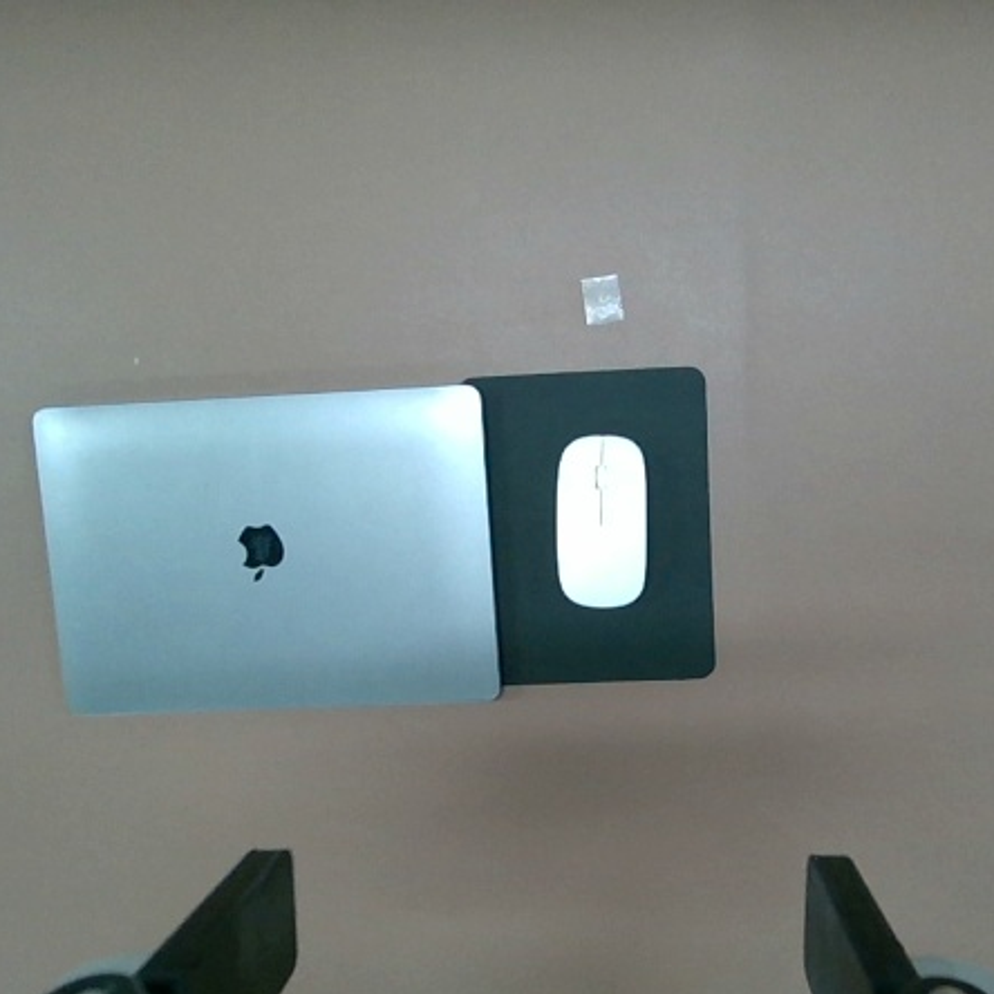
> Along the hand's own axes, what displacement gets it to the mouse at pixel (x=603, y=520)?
right 7 mm, up 44 mm and forward 414 mm
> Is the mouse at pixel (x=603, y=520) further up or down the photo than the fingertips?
up
